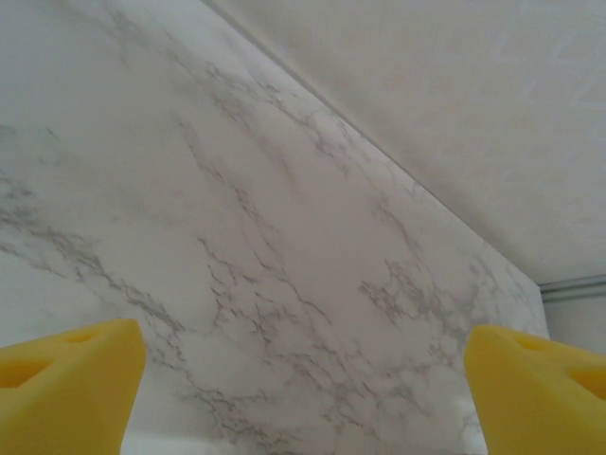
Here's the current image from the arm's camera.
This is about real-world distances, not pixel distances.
[INFO] distance the spot at column 179, row 433 to the spot at column 150, row 372: 35 millimeters
[INFO] the spot at column 159, row 62 depth from viewpoint: 241 millimeters
[INFO] the spot at column 150, row 372 camera distance: 185 millimeters
[INFO] d(the spot at column 470, row 285, the spot at column 384, row 160): 213 millimeters
